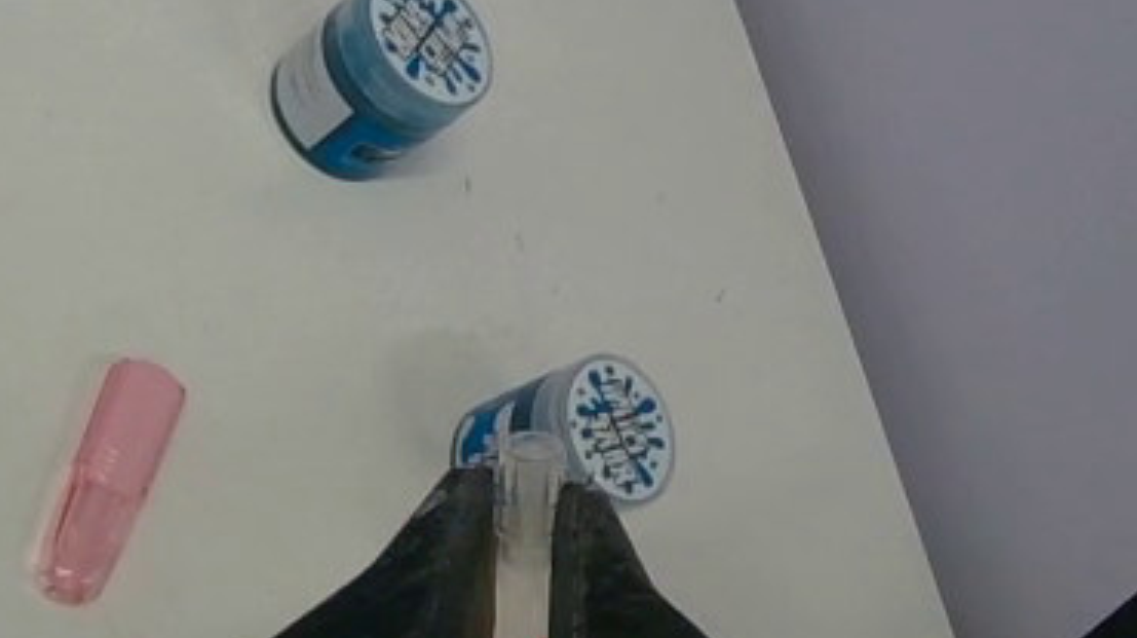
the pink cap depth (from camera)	0.41 meters
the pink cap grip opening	0.02 meters
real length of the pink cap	0.08 meters
